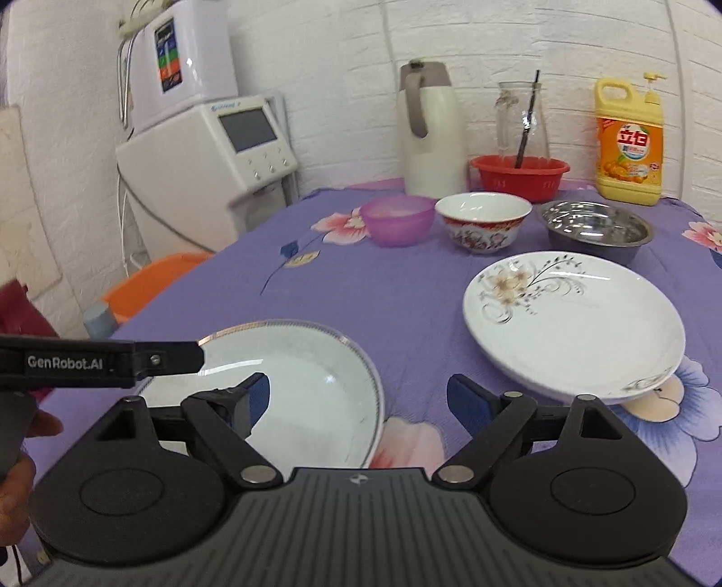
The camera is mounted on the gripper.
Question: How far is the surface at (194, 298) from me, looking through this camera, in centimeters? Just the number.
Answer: 37.9

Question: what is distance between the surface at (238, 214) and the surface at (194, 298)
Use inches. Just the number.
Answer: 14.4

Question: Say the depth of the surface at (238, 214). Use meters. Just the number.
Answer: 0.690

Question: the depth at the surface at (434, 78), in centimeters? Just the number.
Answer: 48.3

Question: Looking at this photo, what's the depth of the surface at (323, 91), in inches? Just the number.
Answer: 26.7

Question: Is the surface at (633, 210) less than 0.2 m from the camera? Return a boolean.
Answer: False

